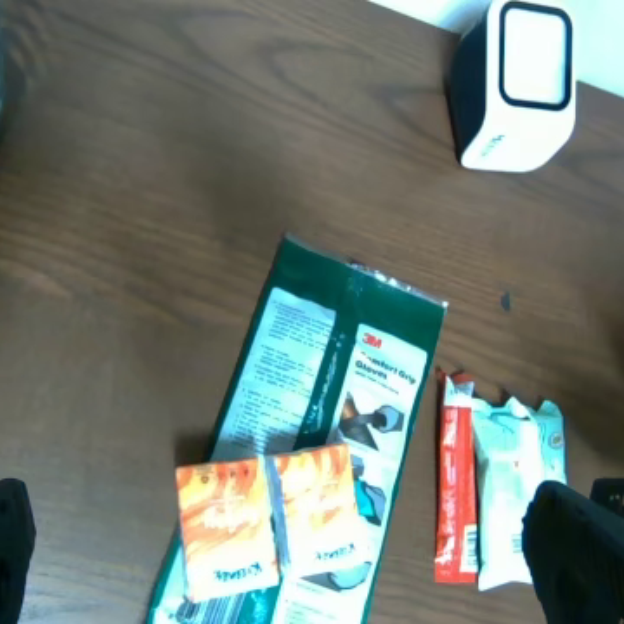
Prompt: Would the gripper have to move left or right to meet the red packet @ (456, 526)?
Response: right

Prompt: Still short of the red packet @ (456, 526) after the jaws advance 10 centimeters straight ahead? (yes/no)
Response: Yes.

